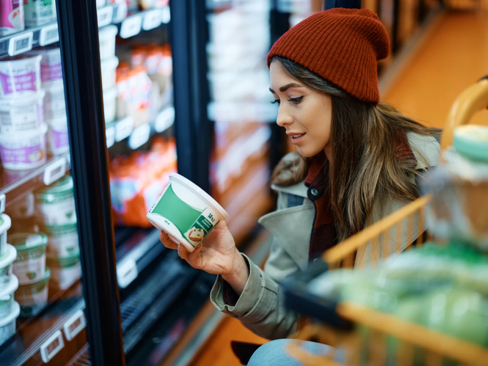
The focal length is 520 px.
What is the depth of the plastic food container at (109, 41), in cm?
189.4
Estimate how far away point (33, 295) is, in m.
1.61
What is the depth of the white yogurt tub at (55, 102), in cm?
156.8
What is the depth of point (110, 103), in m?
2.06
